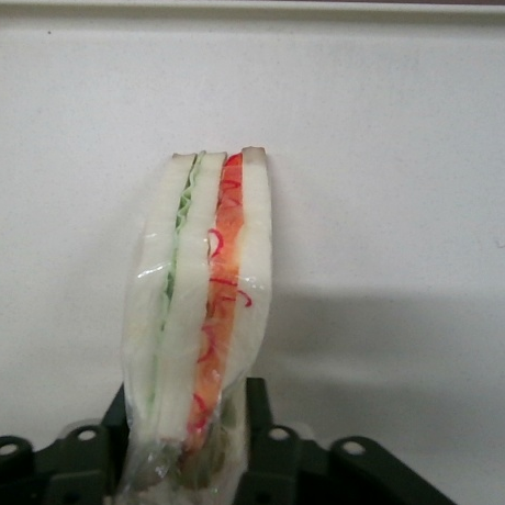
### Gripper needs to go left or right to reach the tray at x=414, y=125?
right

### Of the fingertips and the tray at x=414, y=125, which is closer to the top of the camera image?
the tray at x=414, y=125

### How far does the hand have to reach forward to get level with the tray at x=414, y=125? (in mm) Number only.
61

